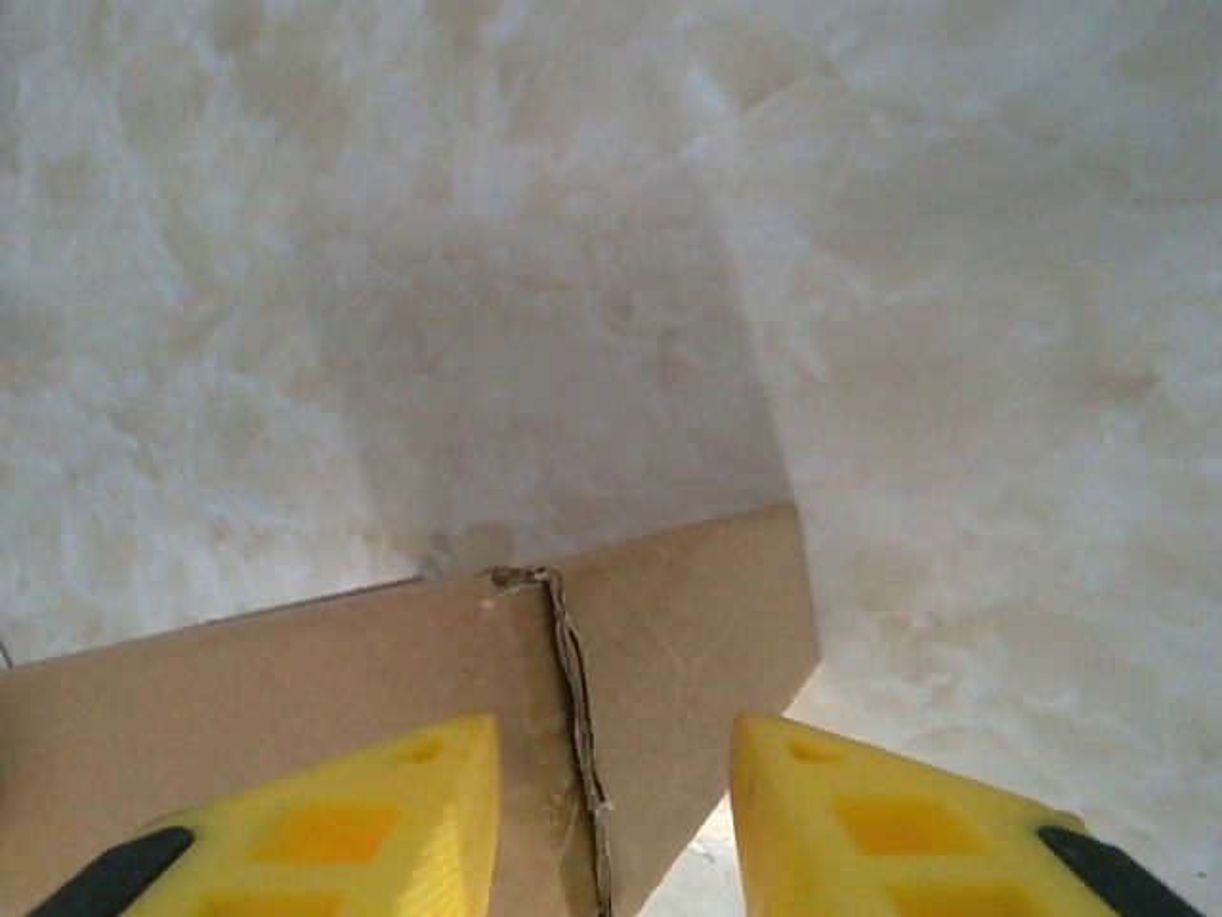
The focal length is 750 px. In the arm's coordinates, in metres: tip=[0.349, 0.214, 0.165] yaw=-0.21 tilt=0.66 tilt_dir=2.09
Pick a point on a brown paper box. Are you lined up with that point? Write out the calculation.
Brown paper box: at (690, 619)
Going straight down, the gripper lands at: (840, 590)
Gap right in the image ≈ -0.008 m
Gap up in the image ≈ 0.008 m (as if seen from straight overhead; perspective puts the point's pixel below the landing spot)
Image right, in the arm's axes = (cos(yaw), sin(yaw)) = (cos(-0.21), sin(-0.21)) = (0.978, -0.208)
Image up, in the arm's axes = (-sin(yaw), cos(yaw)) = (0.208, 0.978)
Move = gap right * image right + gap up * image up = -0.008 * (0.978, -0.208) + 0.008 * (0.208, 0.978) = (-0.006, 0.009) m
New position = tip + move = (0.349, 0.214) + (-0.006, 0.009) = (0.343, 0.223) m
Distance to move = sqrt((-0.006)^2 + 0.009^2) = 0.011 m
Lined up (within 0.02 m)? 0.011 < 0.02, so yes
